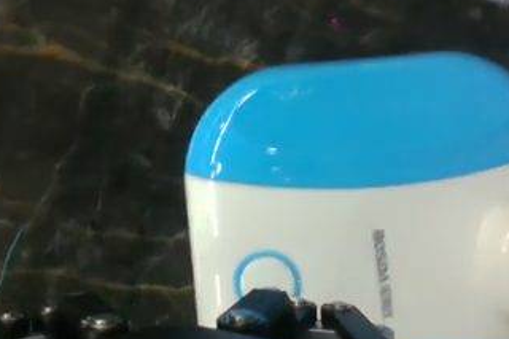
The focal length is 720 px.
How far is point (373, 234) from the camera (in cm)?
29.0
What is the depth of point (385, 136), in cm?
29.8
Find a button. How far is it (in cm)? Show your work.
Pixel: (268, 269)
Endpoints: (236, 273), (299, 273)
Size in pixels = 299 - 236 = 63 px
Physical size: about 2.6 cm
Distance = focal length * physical size / size in pixels = 720 * 2.6 / 63 = 29.7 cm
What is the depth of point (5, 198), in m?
0.315
